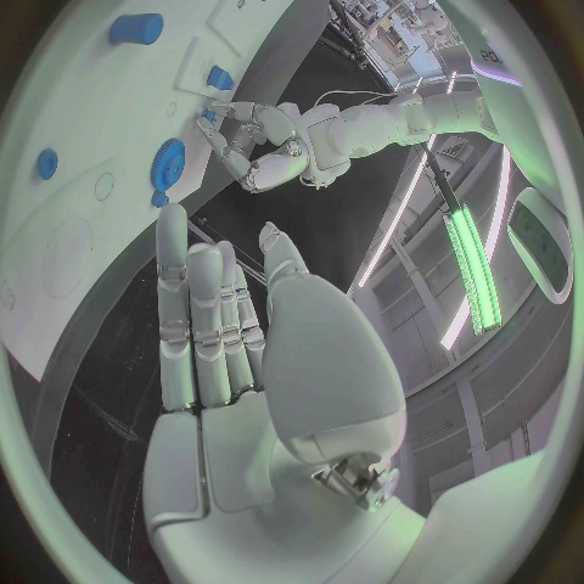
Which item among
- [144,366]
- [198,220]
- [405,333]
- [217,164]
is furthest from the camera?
[405,333]

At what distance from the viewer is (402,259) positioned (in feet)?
6.946

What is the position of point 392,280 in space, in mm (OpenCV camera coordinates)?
(1926, -156, 2603)

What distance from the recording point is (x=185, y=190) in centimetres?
27.2

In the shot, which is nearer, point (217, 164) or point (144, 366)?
point (217, 164)

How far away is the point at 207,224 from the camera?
112.2cm

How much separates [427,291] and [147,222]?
2468mm

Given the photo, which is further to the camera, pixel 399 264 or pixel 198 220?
pixel 399 264

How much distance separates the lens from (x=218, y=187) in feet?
1.626

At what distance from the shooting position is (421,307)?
199.7cm

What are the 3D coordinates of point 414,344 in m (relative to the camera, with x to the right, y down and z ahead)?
(1.928, 0.648, 1.971)

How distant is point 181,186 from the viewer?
0.249m

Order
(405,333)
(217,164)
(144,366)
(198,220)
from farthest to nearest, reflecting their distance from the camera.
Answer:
(405,333)
(198,220)
(144,366)
(217,164)

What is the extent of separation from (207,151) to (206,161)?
25 mm

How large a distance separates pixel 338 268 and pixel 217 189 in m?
1.001

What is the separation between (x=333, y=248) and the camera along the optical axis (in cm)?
116.7

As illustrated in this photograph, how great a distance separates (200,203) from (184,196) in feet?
0.428

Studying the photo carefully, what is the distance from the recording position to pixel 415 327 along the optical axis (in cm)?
202.2

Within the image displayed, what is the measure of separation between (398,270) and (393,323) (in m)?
0.754

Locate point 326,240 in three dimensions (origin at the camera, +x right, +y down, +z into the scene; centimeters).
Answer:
(29.3, -29.4, 114.0)

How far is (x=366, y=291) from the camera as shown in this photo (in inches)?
106.73

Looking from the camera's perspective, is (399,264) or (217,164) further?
(399,264)

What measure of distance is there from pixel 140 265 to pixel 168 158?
159 millimetres
